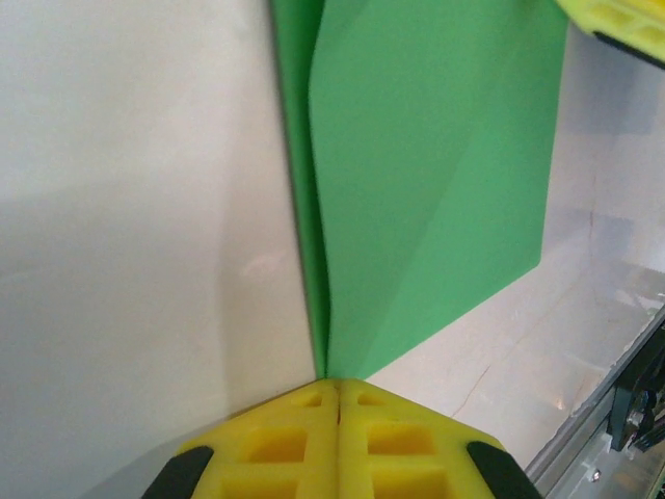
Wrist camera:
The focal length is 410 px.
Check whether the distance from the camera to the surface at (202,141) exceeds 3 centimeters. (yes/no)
Yes.

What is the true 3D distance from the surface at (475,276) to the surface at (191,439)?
That's roughly 8.6 centimeters.

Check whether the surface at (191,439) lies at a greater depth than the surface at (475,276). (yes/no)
No.

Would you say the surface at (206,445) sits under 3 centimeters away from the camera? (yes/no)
No.

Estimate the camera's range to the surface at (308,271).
Approximately 8.0 centimeters.

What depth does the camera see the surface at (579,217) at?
I'd say 15.9 centimeters.

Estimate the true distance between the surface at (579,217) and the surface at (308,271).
Looks like 12.9 centimeters.

